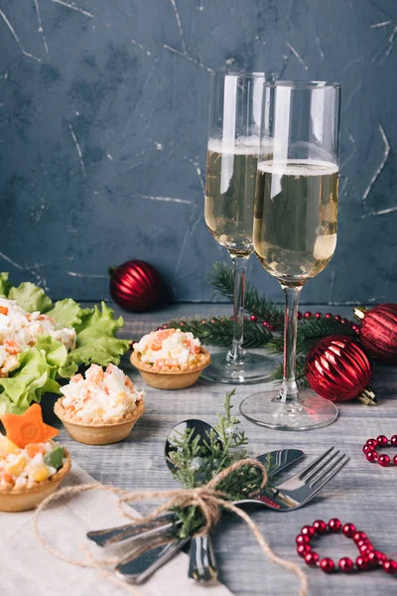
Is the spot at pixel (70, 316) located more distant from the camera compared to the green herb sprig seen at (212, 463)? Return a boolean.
True
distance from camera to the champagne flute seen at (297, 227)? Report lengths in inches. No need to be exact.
30 inches
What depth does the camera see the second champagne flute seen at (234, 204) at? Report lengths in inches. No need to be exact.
34 inches
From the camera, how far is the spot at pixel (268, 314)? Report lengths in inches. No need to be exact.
39 inches
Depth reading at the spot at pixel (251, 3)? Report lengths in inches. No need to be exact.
41 inches
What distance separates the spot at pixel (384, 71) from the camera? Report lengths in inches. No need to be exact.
41 inches
